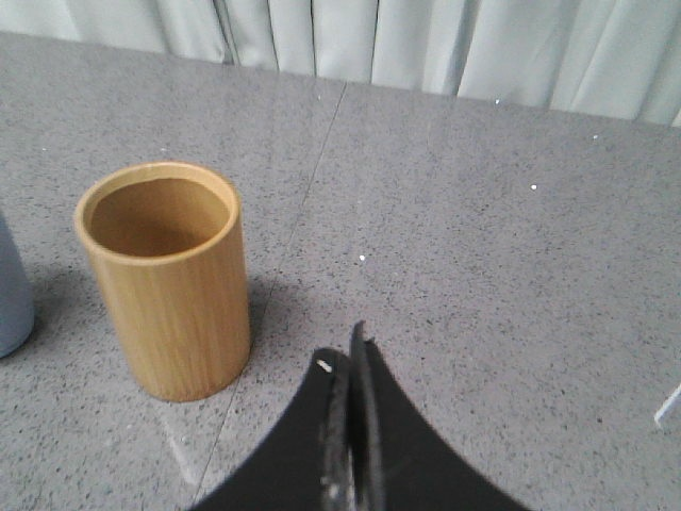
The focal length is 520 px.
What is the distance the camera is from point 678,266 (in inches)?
17.99

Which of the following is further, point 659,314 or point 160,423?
point 659,314

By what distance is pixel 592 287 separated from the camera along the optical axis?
1.420 ft

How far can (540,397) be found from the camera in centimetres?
35.6

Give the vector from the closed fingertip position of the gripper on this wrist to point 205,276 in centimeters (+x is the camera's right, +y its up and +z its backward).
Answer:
(-6.9, 1.5, -14.8)

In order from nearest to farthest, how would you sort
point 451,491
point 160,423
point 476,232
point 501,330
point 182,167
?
point 451,491
point 182,167
point 160,423
point 501,330
point 476,232

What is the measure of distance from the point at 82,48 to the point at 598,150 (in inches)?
25.29

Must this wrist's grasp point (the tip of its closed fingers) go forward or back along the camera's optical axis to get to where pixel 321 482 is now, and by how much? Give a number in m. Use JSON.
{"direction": "back", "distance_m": 0.050}

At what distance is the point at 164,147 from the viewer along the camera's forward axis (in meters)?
0.538

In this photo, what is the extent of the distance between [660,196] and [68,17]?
726mm

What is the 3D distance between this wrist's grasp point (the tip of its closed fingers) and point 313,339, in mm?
266

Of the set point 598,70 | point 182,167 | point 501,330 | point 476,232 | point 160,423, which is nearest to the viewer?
point 182,167

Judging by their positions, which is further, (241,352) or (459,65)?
(459,65)

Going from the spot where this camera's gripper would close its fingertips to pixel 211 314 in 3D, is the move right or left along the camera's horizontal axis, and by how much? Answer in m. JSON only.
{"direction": "left", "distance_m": 0.071}

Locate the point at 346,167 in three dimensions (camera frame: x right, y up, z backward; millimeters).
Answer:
(10, 77, -534)

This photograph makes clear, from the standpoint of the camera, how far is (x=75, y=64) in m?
0.651

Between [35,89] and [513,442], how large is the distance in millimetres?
607

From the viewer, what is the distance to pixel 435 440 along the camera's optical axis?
7.7cm

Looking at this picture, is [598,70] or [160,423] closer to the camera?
[160,423]

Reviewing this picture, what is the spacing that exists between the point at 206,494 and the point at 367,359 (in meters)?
0.240

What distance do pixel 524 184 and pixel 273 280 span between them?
279 millimetres

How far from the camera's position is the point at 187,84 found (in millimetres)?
633

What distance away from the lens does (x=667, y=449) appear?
33.4 cm

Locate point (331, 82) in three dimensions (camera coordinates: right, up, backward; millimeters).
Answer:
(-7, 202, -660)

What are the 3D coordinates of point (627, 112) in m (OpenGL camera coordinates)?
(0.347, 0.156, -0.632)

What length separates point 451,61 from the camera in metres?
0.630

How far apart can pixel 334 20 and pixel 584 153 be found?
320 millimetres
